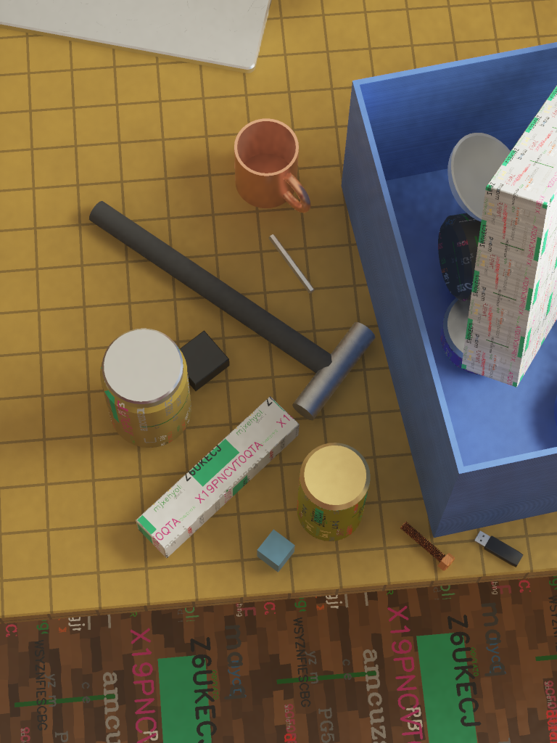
(1) How far is the spot at (x=343, y=82) away from the hammer at (x=246, y=312) (m)? Digits only.
Solution: 0.31
(2) Say the depth of the bolt at (x=428, y=547). Measure in m. Digits only.
Solution: 1.61
(3) Could you estimate how far the box at (x=217, y=477) is from the camera (m)? Digits only.
Solution: 1.61
